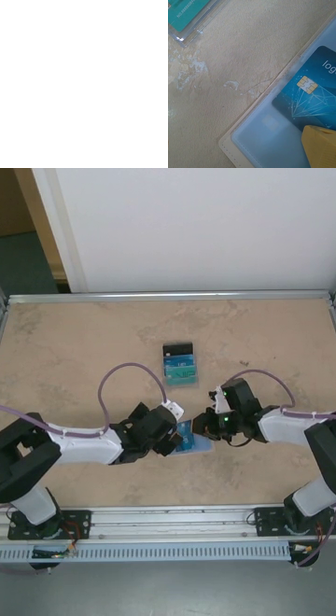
1. Does the end effector have to travel left to line up with the teal card seen at [179, 12]?
yes
2. Which way and how far, on each of its three axes, should the hand travel to reach the blue credit card seen at [317, 95]?
right 2.3 in, up 0.9 in, forward 0.5 in
3. How far to go forward till I'm level with the teal card seen at [179, 12]?
3.9 in
4. How much up-down offset separates the teal card seen at [179, 12] from the TCP's approach line in the tool frame?
up 3.0 in
